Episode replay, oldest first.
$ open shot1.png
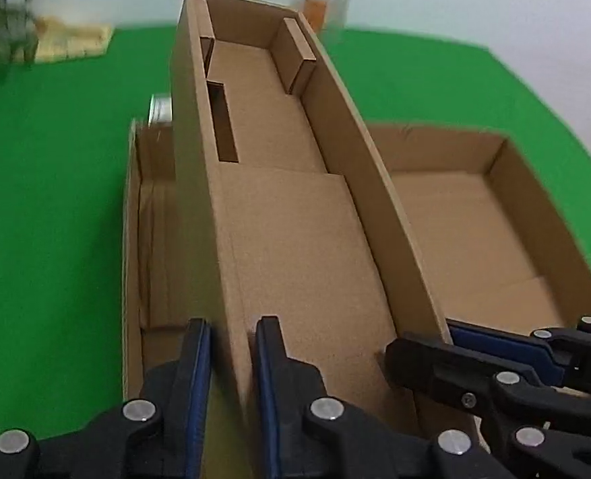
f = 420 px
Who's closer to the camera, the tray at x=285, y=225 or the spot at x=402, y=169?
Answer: The tray at x=285, y=225.
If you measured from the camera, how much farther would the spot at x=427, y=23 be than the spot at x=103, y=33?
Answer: 20.0 centimeters.
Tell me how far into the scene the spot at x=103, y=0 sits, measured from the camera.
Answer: 61.1 centimeters.
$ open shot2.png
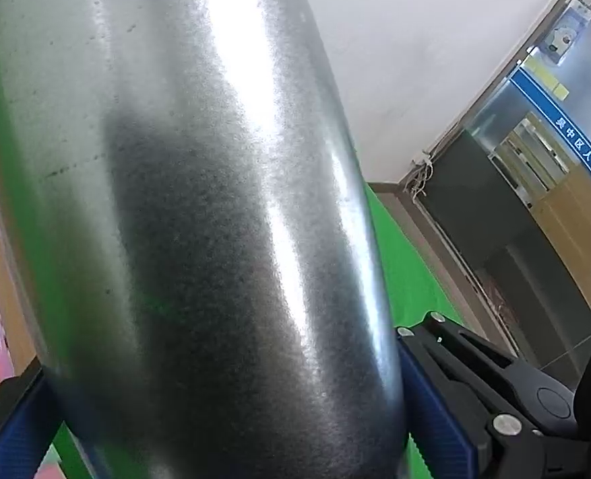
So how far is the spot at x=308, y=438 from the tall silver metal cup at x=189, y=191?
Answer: 4.9 centimeters.
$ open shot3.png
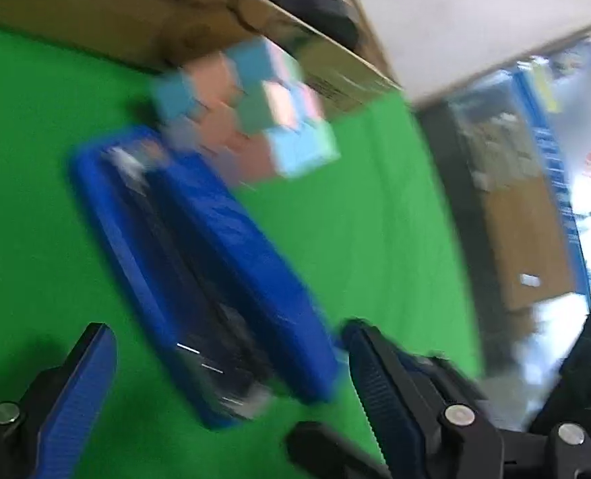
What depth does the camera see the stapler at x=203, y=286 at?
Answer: 17.3 centimeters.
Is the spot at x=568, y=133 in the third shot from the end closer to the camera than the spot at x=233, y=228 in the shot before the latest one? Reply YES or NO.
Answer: NO.
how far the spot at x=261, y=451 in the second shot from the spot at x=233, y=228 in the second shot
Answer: 4.0 centimeters.
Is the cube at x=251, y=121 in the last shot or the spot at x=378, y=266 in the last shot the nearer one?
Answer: The cube at x=251, y=121 in the last shot.
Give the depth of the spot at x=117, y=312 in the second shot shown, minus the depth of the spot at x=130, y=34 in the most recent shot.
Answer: -9.7 centimeters.
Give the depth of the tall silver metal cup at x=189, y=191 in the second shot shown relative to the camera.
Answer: 6.4 centimeters.
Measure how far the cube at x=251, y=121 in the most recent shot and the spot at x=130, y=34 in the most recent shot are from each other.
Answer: 7.0 centimeters.
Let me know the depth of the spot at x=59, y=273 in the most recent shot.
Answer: 13.5 centimeters.
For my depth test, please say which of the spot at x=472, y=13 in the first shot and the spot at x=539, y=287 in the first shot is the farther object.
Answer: The spot at x=472, y=13 in the first shot.
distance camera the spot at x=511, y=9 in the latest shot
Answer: 158.0 centimeters.
